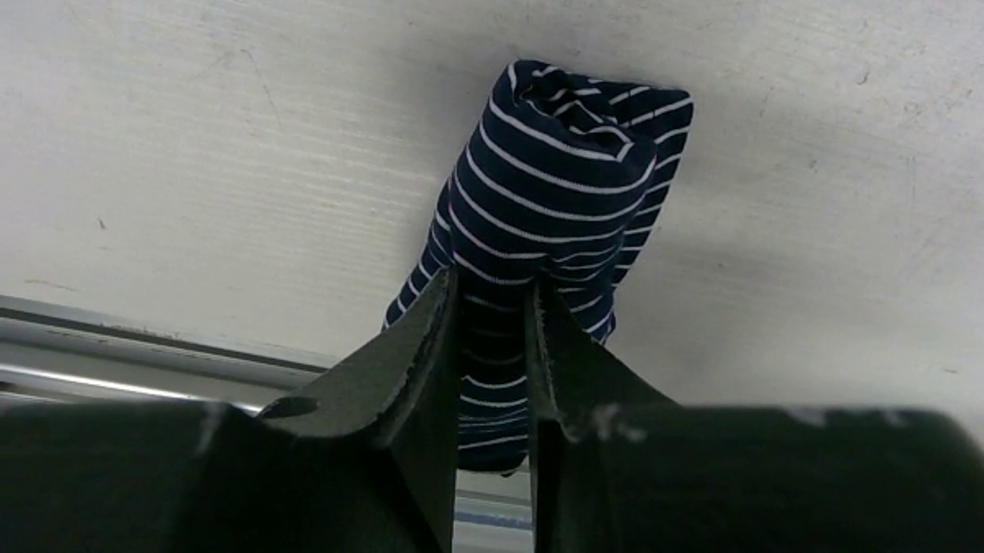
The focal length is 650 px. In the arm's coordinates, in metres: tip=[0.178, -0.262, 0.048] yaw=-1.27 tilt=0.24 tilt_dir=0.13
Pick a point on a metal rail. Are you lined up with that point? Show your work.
Metal rail: at (133, 367)
Where the gripper would land: (498, 276)
Offset right in the picture ≈ -0.140 m
Offset up in the picture ≈ -0.091 m
Picture right, in the arm's axes = (cos(yaw), sin(yaw)) = (cos(-1.27), sin(-1.27)) = (0.296, -0.955)
Picture up, in the arm's axes = (-sin(yaw), cos(yaw)) = (0.955, 0.296)
Move = offset right * picture right + offset up * picture up = -0.140 * (0.296, -0.955) + (-0.091) * (0.955, 0.296) = (-0.128, 0.107) m
Target = tip + move = (0.178, -0.262) + (-0.128, 0.107) = (0.050, -0.155) m
Distance to move = sqrt((-0.128)^2 + 0.107^2) = 0.167 m
Lined up (within 0.02 m)? 0.167 >= 0.02, so no
